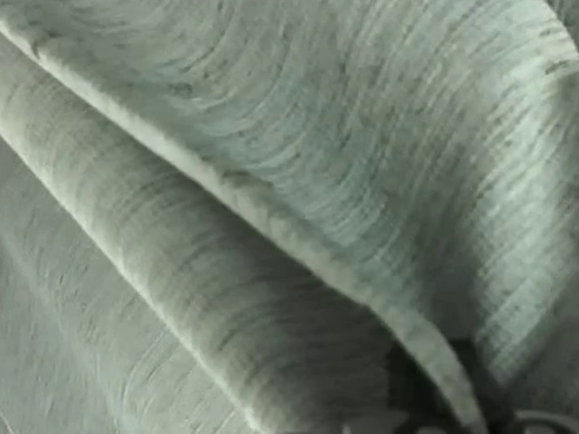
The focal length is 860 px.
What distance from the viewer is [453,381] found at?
5.66 inches

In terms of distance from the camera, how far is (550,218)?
6.41 inches

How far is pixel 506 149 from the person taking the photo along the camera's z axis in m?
0.167

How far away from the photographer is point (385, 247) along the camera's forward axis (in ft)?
0.575

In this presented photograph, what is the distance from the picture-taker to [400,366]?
0.510 feet

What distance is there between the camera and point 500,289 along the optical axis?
16.4 centimetres

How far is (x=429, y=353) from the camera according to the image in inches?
5.93

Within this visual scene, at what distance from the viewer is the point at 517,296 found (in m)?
0.163

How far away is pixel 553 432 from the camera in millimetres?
127
